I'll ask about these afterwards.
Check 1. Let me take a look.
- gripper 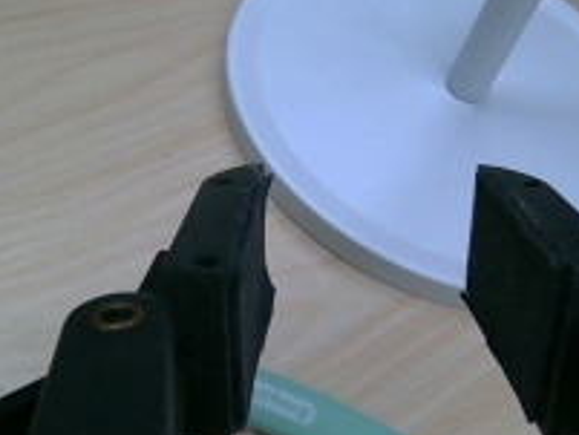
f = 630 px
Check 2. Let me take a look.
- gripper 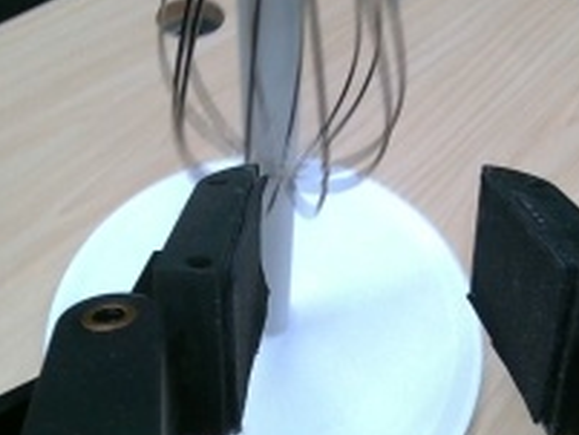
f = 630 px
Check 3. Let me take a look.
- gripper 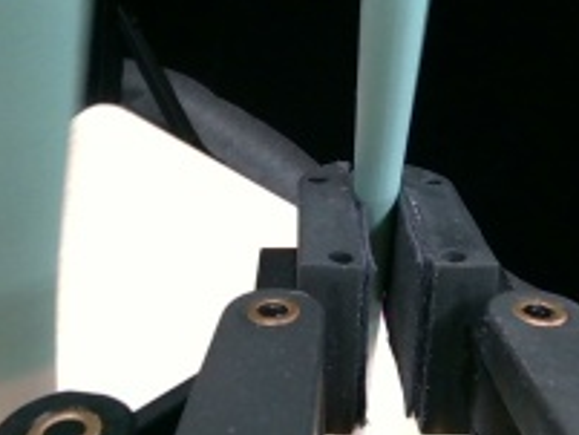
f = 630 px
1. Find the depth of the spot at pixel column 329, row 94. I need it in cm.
Roughly 156.5 centimetres from the viewpoint.
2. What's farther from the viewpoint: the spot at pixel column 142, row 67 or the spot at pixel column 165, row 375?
The spot at pixel column 142, row 67, I'd say.
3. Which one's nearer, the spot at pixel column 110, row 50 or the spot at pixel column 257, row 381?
Looks like the spot at pixel column 257, row 381.
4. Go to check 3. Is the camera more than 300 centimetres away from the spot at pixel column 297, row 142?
No.
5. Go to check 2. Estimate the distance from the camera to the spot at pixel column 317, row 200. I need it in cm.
Depth: 34.1 centimetres.
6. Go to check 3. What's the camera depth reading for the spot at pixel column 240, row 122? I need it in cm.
Roughly 177.1 centimetres from the viewpoint.
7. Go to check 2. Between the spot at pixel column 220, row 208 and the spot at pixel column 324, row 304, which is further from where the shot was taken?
The spot at pixel column 324, row 304, it's more distant.
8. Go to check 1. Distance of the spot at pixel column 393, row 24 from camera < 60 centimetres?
Yes.
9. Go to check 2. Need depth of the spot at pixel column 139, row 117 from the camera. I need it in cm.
Roughly 40.1 centimetres.
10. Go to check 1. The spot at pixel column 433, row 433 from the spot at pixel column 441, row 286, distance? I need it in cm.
~4.9 centimetres
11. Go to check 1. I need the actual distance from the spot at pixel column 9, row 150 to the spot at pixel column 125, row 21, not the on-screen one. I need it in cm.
They're about 8.2 centimetres apart.
